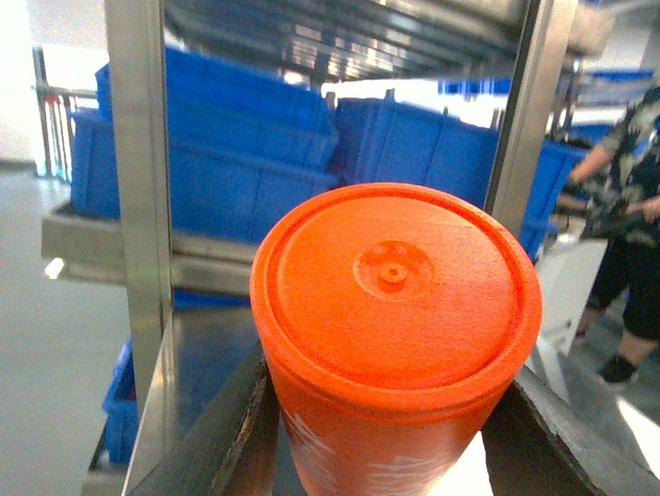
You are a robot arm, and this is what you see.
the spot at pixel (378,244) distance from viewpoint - 7 cm.
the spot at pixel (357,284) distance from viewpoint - 7 cm.
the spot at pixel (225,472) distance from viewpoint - 6 cm.
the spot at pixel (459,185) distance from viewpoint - 84 cm.
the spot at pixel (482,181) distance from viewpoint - 84 cm.
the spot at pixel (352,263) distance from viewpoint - 7 cm.
